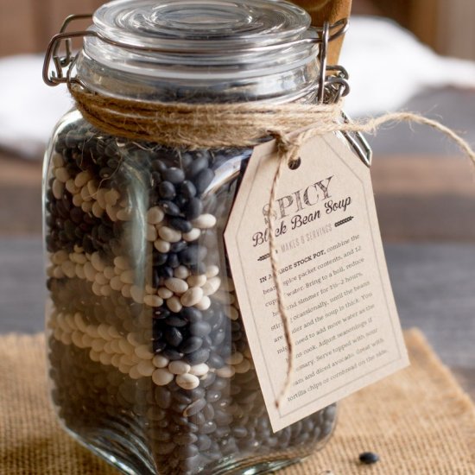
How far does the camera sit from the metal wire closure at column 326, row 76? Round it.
0.48 m
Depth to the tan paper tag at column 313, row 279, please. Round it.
0.47 m
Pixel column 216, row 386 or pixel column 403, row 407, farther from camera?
pixel column 403, row 407
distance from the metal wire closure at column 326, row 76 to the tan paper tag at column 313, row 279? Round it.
0.08 m
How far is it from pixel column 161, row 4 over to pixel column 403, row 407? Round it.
0.20 m
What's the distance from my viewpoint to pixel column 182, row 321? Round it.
0.45 m
